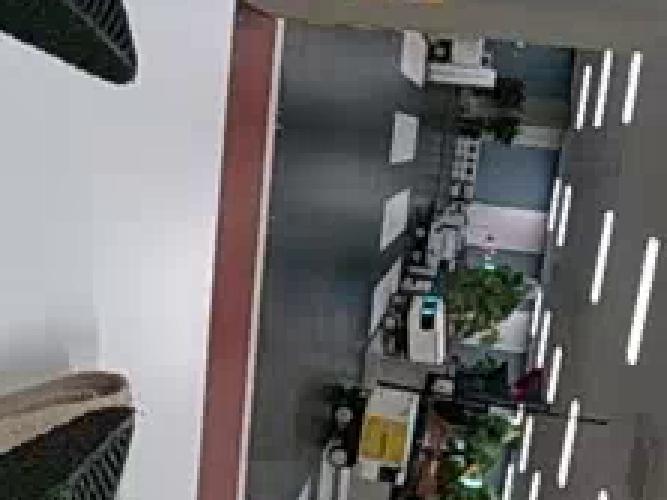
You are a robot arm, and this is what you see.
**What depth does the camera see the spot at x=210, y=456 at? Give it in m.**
Seen from the camera, the spot at x=210, y=456 lies at a depth of 3.148 m.

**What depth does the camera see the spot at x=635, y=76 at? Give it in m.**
Seen from the camera, the spot at x=635, y=76 lies at a depth of 7.730 m.

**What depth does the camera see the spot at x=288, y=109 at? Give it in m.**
Seen from the camera, the spot at x=288, y=109 lies at a depth of 3.411 m.

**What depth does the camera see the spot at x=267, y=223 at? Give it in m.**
Seen from the camera, the spot at x=267, y=223 lies at a depth of 3.378 m.

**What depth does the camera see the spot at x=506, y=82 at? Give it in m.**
Seen from the camera, the spot at x=506, y=82 lies at a depth of 12.907 m.

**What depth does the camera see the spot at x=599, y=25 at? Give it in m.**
Seen from the camera, the spot at x=599, y=25 lies at a depth of 2.097 m.

